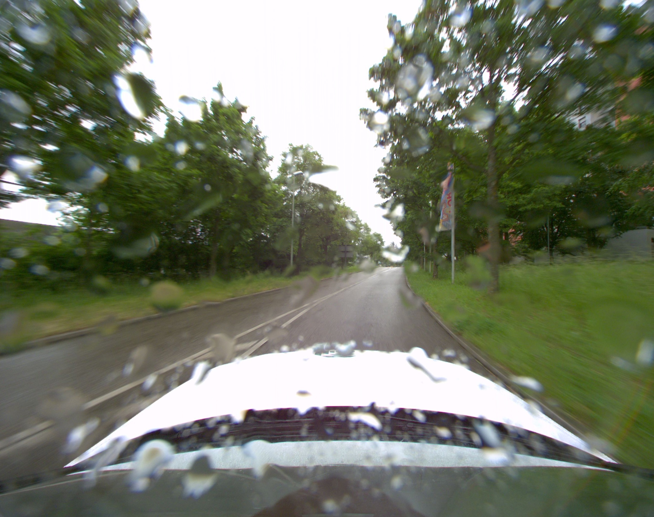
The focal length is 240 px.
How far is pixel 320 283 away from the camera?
60.7 ft

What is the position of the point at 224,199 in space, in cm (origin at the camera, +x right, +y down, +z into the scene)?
(-492, -260, 1120)

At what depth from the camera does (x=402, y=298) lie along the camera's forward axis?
9.53 metres

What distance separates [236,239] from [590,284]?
1924 centimetres

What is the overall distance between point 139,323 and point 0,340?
7.13ft

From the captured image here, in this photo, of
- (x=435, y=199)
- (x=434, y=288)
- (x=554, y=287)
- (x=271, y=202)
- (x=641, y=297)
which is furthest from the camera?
(x=435, y=199)

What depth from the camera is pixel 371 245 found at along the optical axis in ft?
214

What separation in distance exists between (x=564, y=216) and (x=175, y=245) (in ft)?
121

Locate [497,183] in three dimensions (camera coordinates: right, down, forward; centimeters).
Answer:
(497, -218, 734)

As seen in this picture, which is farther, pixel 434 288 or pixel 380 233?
pixel 380 233

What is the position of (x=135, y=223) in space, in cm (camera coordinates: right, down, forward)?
(-1345, -228, 1677)

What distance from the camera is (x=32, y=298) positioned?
293 inches

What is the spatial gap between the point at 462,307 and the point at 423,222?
59.1 ft

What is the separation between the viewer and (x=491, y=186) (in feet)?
24.0

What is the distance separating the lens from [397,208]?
58.3ft

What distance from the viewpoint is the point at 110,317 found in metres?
6.06

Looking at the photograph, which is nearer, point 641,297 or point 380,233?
point 641,297

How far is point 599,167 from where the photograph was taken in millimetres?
5692

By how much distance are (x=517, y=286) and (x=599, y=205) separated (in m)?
19.7

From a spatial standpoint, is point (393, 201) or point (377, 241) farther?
point (377, 241)

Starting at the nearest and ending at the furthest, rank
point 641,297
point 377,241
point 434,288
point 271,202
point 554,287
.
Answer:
point 641,297 < point 554,287 < point 434,288 < point 271,202 < point 377,241

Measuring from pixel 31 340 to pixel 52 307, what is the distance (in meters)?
2.76

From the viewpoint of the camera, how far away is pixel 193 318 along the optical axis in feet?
21.8
